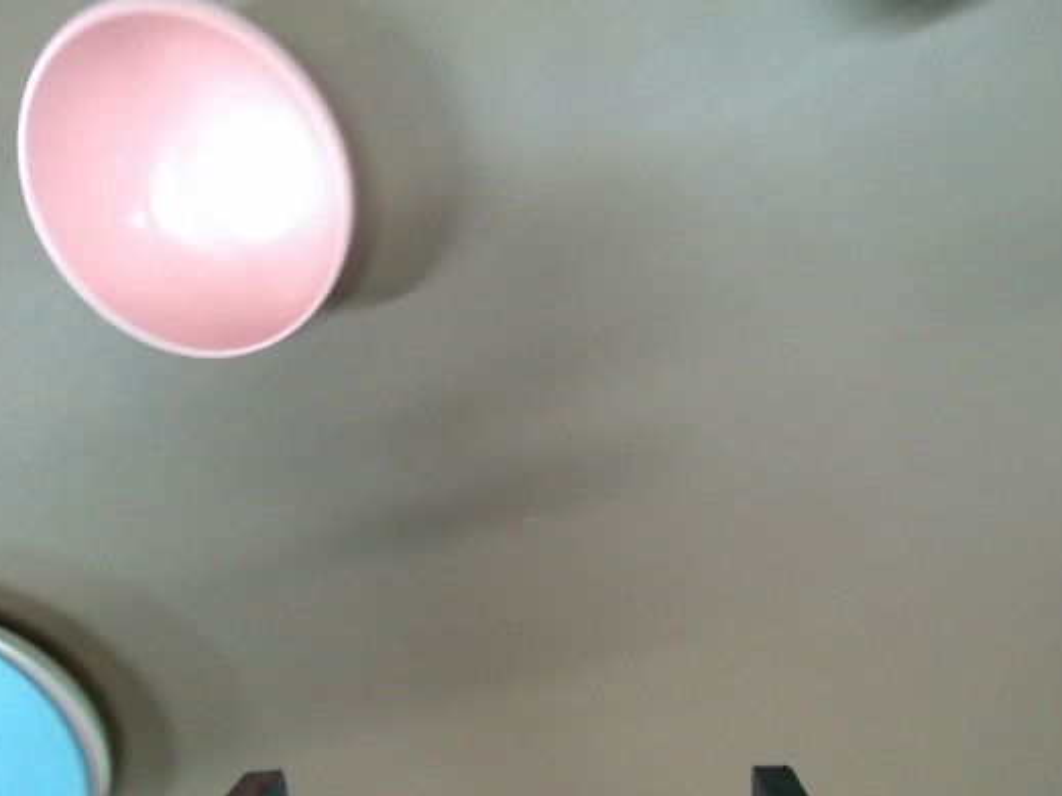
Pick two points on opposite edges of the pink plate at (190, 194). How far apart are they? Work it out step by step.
Real span ~ 13.6 cm
Edge pixels: (21, 178), (350, 178)
Span in the image = 350 - 21 = 329 px
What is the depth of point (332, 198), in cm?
35.1
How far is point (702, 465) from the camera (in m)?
0.409
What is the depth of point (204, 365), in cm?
40.8
